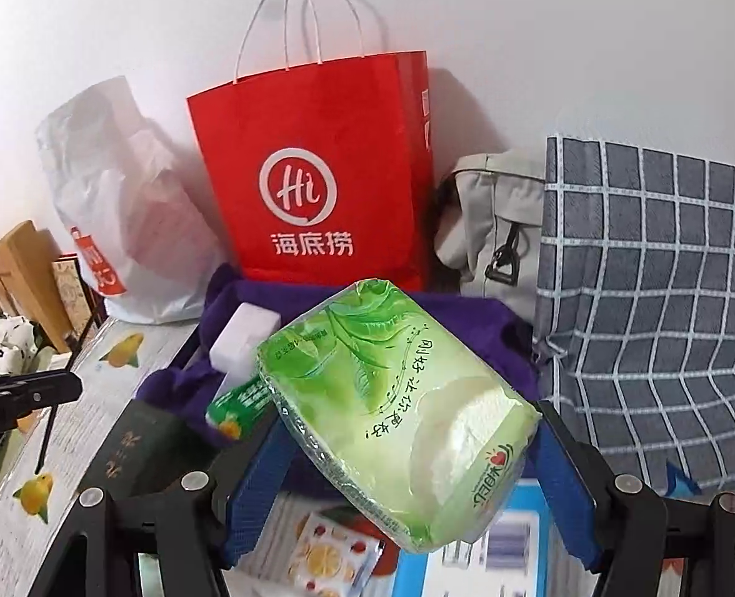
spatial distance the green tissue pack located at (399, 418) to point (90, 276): 54.2 centimetres.
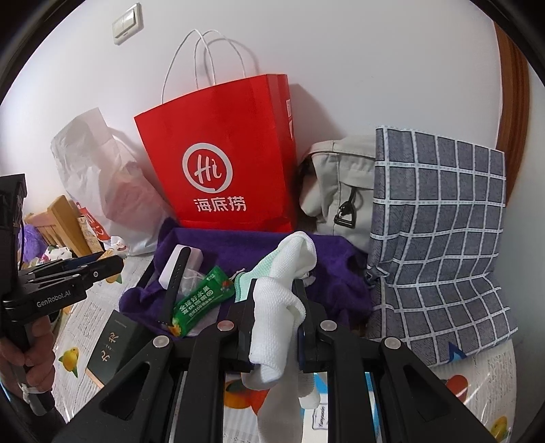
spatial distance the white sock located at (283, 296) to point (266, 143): 21.9 centimetres.
